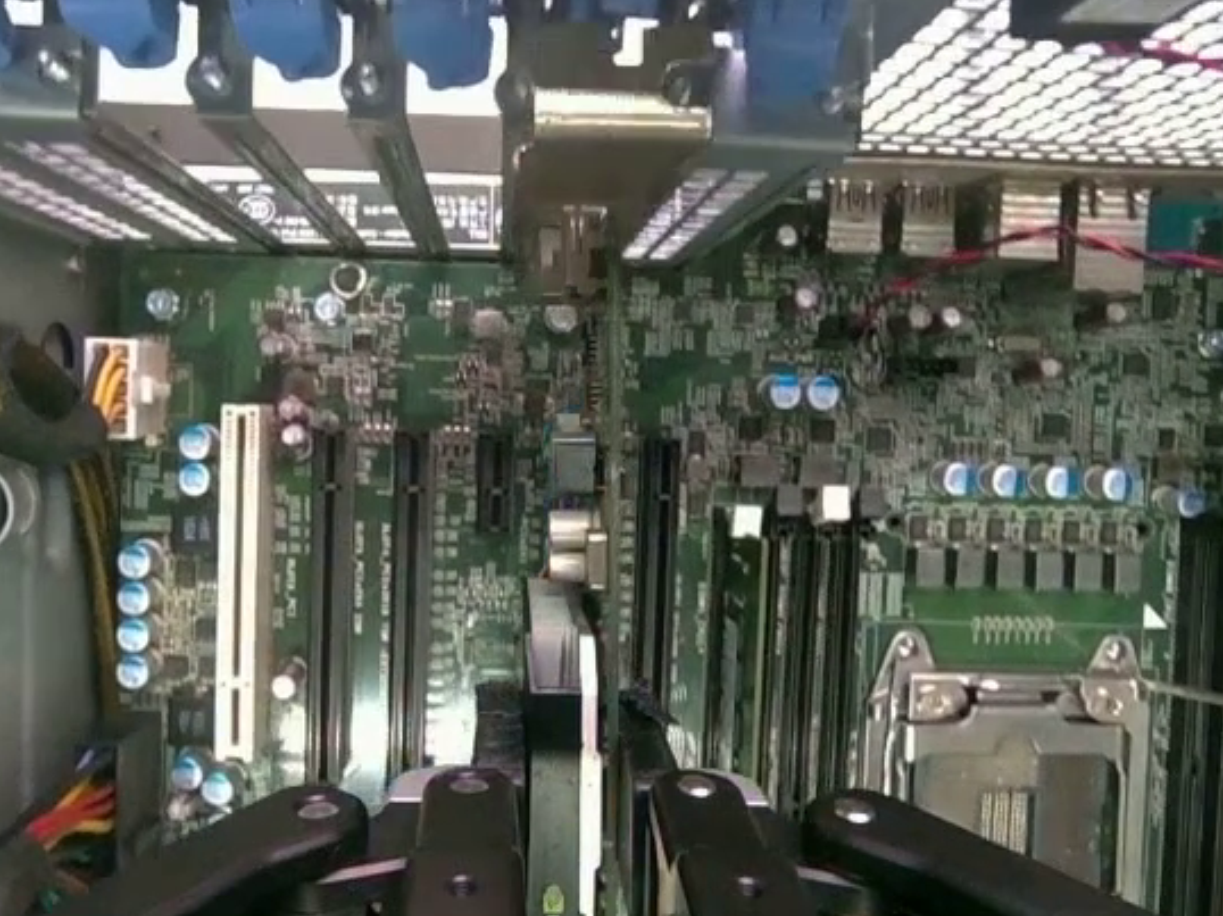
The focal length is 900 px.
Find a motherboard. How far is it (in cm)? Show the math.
Location: (892, 473)
Edges: (127, 475), (1181, 551)
Apparent span = sqrt((1181 - 127)^2 + (551 - 475)^2) = 1057 px
Actual span: about 27.4 cm
Distance = focal length * actual span / apparent span = 900 * 27.4 / 1057 = 23.3 cm
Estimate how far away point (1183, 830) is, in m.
0.233
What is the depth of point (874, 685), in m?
0.230
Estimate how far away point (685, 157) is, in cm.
12.5
